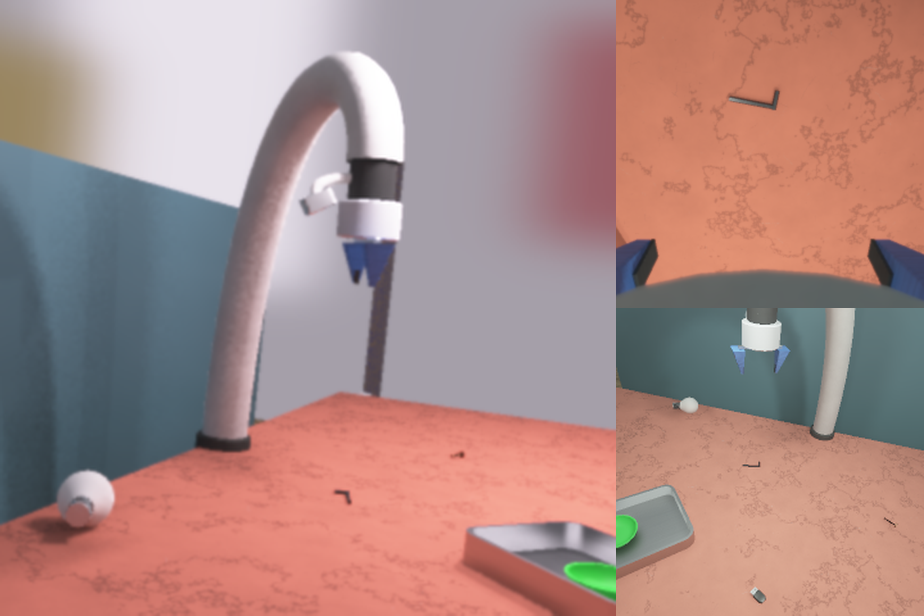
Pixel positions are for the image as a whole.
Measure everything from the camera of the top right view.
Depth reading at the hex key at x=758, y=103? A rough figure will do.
0.37 m.
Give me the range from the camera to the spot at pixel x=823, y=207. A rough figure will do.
0.43 m.
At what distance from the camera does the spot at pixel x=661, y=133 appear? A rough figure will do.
0.38 m.
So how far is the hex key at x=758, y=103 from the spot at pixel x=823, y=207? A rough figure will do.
0.16 m.
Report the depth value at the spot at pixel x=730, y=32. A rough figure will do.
0.35 m.
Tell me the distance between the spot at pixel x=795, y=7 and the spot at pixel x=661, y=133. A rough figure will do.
0.20 m.
